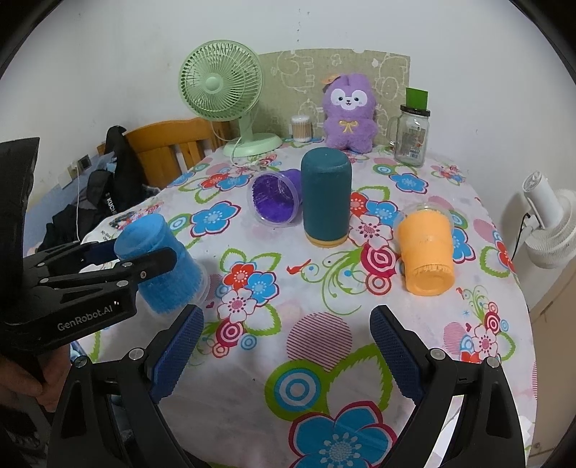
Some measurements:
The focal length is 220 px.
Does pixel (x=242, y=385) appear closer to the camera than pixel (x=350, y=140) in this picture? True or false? true
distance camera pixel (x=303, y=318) Approximately 20.5 centimeters.
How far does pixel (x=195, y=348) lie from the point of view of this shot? Estimated at 18.7 centimeters.
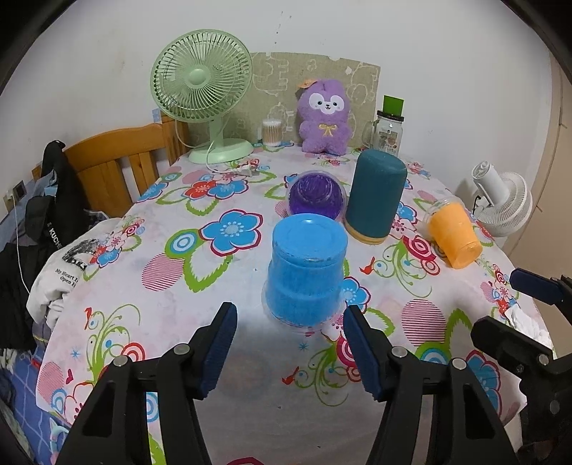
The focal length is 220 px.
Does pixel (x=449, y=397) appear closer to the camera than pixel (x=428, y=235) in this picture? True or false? true
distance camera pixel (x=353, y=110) Approximately 53.8 centimeters.
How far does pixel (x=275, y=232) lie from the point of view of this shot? Estimated at 15.3 centimeters.
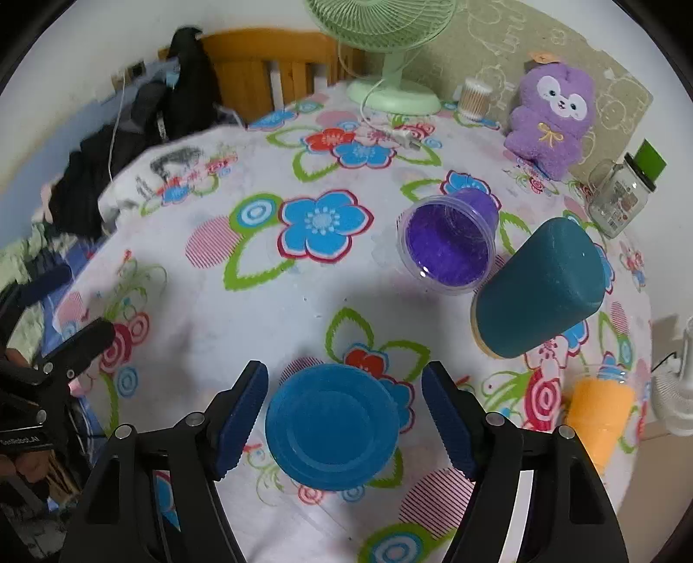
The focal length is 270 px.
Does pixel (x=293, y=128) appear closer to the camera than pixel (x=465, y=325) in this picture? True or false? false
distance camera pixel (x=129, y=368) Approximately 16.9 centimeters.
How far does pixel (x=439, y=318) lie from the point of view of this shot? Estimated at 20.1 centimeters.
